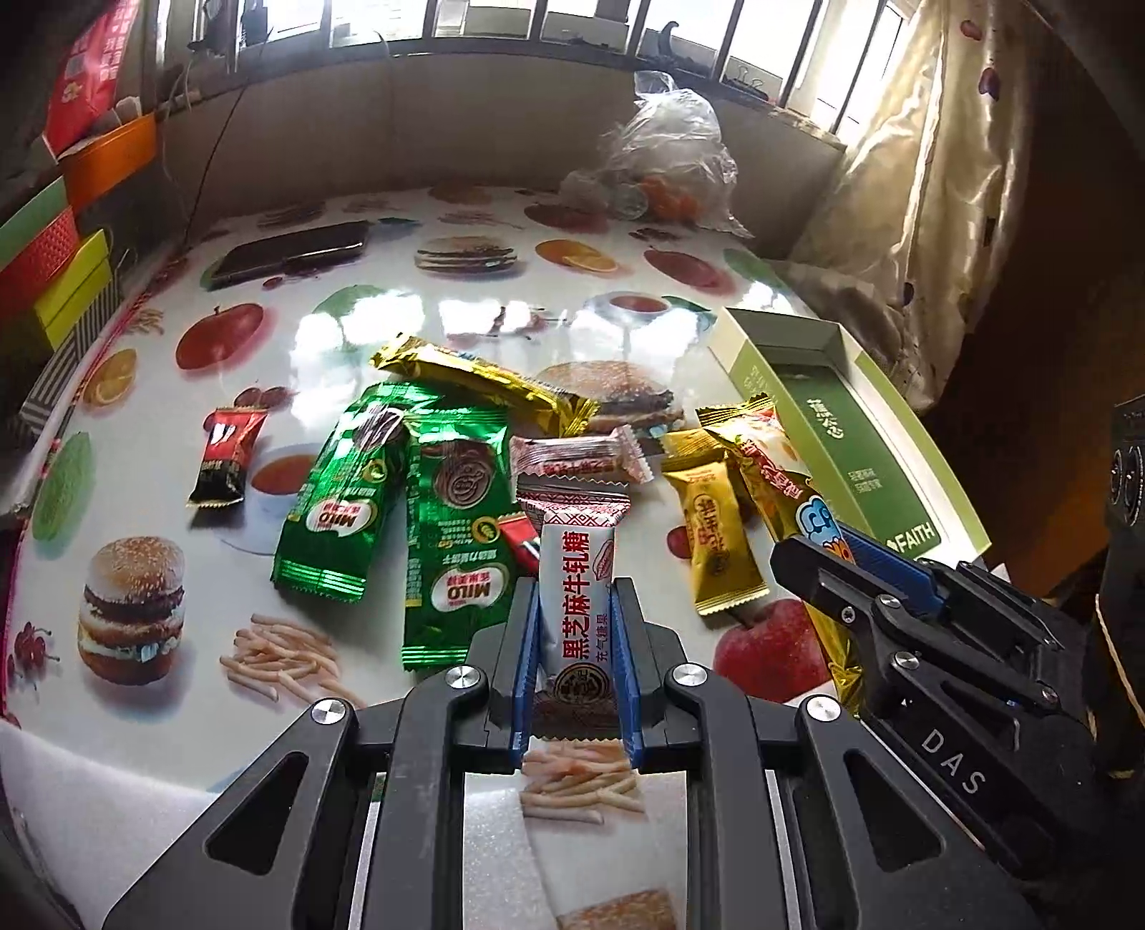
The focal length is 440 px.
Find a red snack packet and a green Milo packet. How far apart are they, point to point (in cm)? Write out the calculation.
Red snack packet: at (220, 486), depth ~ 17.2 cm
Green Milo packet: at (463, 569), depth ~ 17.5 cm
Difference in the image plane ~ 13.8 cm
Depth difference = 17.5 - 17.2 = 0.3 cm
Distance = sqrt(difference in the image plane**2 + depth difference**2) = sqrt(13.8**2 + 0.3**2) = 13.8 cm
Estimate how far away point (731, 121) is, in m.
0.48
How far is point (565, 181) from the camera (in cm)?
45.0
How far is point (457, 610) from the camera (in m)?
0.17
